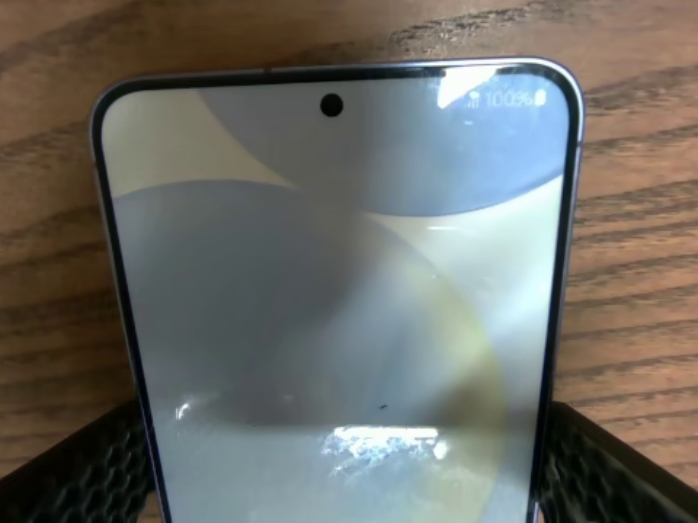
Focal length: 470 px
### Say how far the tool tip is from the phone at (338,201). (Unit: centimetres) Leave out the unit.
4.8

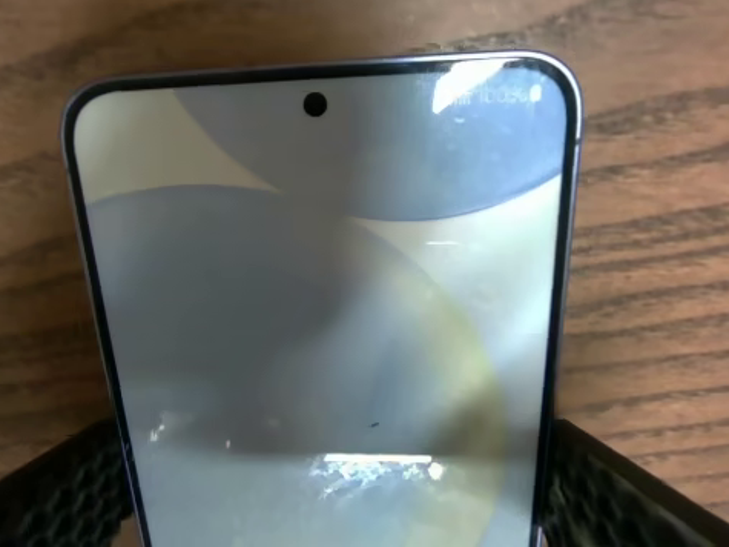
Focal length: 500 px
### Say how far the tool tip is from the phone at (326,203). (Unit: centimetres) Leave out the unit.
4.8

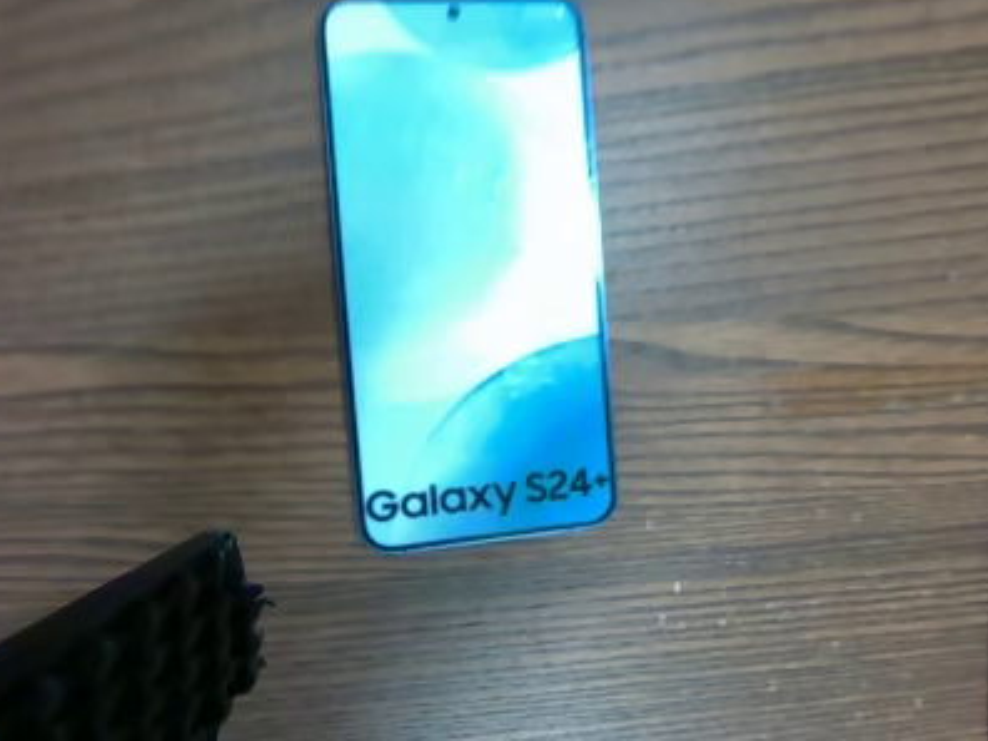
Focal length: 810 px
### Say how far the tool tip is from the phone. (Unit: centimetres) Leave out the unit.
15.5

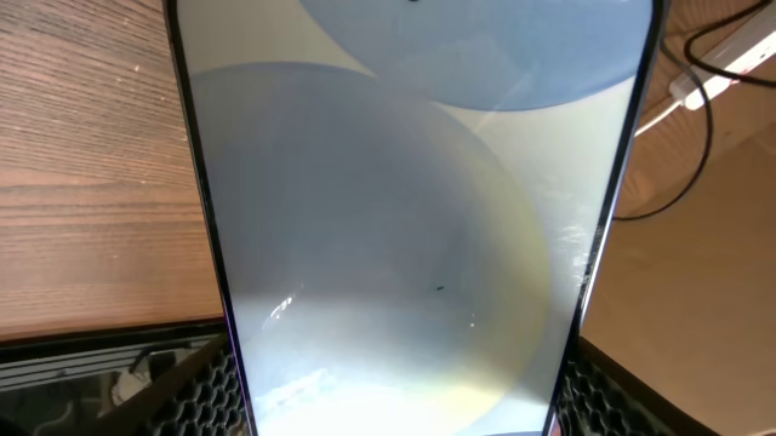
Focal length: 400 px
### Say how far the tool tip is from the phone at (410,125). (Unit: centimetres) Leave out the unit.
5.8

